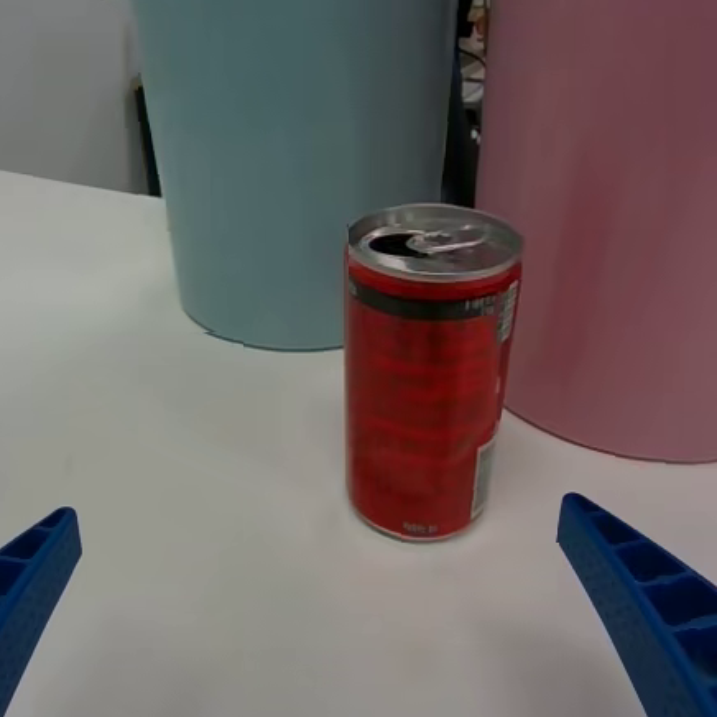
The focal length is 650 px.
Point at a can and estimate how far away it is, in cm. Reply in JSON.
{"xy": [430, 316], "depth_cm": 17.2}
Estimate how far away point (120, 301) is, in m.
0.380
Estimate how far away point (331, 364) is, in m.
0.318
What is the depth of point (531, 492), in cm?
23.9
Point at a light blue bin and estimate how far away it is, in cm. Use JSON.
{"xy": [296, 15], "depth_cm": 24.4}
